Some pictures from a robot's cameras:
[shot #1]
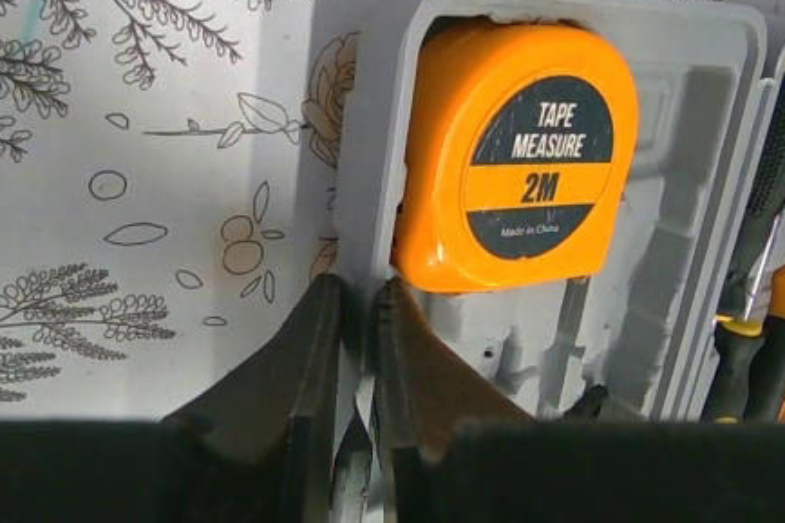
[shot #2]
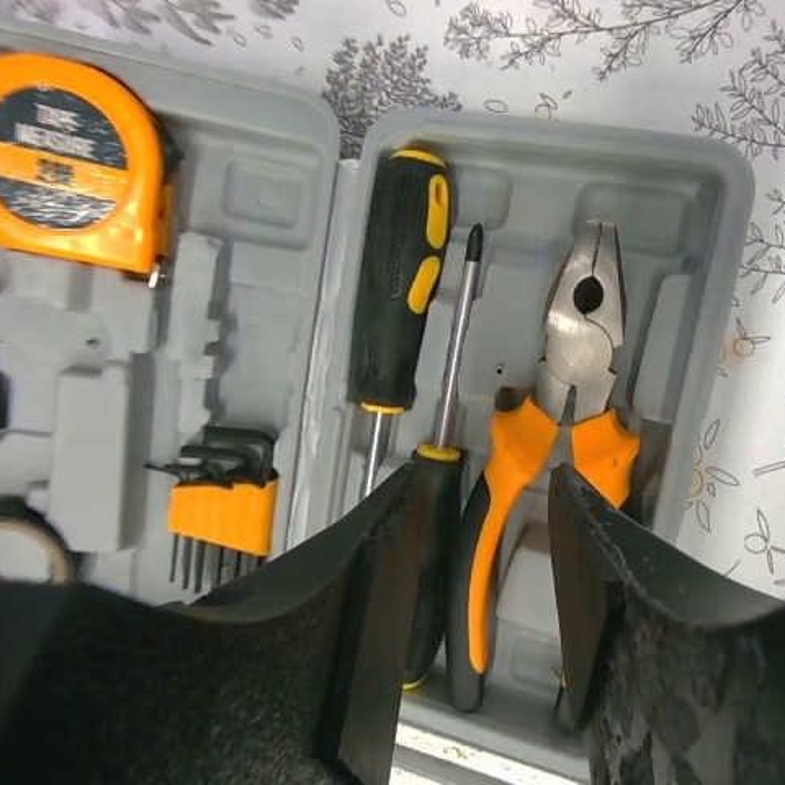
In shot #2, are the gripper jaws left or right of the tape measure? right
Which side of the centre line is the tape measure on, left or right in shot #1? right
